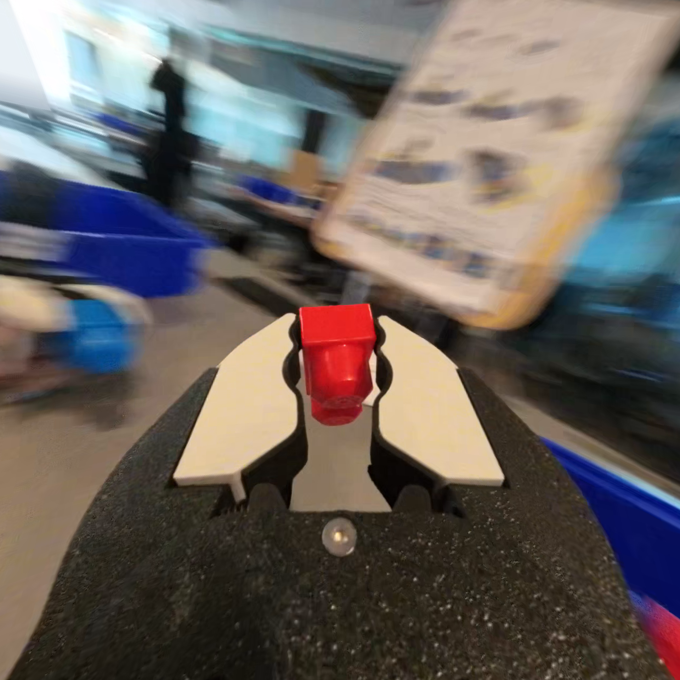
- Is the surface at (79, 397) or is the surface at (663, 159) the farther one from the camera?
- the surface at (663, 159)
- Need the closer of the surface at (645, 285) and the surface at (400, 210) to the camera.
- the surface at (400, 210)
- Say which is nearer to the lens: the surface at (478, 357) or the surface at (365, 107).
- the surface at (478, 357)
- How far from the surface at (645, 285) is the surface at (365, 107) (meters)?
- about 3.88 m
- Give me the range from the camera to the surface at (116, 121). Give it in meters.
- about 2.89 m
